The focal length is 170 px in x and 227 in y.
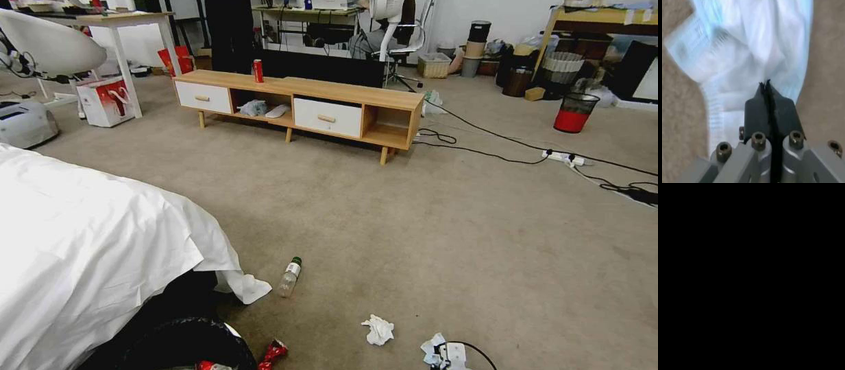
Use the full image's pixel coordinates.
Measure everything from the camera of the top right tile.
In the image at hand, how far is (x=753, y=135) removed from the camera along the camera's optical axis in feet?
0.304

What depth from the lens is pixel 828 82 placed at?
0.148 metres

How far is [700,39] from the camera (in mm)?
140

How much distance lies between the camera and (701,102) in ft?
0.433

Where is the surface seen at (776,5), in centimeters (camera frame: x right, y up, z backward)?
(1.9, 5.3, -14.3)

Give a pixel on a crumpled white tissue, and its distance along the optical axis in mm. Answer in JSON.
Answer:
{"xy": [747, 38], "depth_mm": 138}

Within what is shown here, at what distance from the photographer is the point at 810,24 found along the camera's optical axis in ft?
0.485

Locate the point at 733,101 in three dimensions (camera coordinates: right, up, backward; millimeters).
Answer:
(-16, -6, -135)

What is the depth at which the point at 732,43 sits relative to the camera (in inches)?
5.53

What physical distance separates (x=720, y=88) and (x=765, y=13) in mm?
57

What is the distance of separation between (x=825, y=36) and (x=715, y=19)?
0.311ft

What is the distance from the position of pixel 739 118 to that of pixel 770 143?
43 millimetres

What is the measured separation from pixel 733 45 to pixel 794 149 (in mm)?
80

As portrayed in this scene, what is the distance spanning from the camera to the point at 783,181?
9.6 centimetres

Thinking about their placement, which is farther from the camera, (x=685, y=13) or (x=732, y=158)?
(x=685, y=13)

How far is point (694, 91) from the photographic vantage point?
0.133 meters

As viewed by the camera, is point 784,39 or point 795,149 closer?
point 795,149
